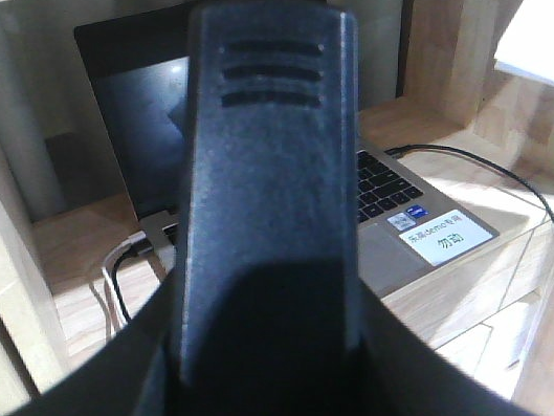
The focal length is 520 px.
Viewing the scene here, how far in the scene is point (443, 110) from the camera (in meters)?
0.743

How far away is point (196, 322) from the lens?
7.9 centimetres

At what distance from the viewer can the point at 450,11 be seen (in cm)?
66.2

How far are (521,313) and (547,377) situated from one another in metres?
0.160

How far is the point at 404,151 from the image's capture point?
26.64 inches

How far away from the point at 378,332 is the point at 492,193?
1.878 feet

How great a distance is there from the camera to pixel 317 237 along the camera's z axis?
0.083m

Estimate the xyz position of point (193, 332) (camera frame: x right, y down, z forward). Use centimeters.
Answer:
(-1.3, 1.9, 7.9)

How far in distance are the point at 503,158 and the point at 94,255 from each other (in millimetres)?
504

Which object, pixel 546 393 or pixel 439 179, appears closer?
pixel 439 179

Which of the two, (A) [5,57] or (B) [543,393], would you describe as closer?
(A) [5,57]

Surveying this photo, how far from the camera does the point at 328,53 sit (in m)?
0.086

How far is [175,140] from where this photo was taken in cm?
57.4

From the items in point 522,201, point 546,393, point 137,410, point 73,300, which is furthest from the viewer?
point 546,393

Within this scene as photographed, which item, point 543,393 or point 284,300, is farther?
point 543,393

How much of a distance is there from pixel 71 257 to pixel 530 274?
536mm

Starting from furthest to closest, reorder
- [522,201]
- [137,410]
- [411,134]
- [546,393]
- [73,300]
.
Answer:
[546,393], [411,134], [522,201], [73,300], [137,410]

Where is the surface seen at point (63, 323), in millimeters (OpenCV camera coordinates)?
(-200, 107, 486)

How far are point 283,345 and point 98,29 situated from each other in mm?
535

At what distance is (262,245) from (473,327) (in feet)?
2.032

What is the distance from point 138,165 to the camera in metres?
0.565

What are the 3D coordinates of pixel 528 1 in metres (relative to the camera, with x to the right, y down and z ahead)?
(0.163, -0.134, 0.333)

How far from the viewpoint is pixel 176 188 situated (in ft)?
1.910
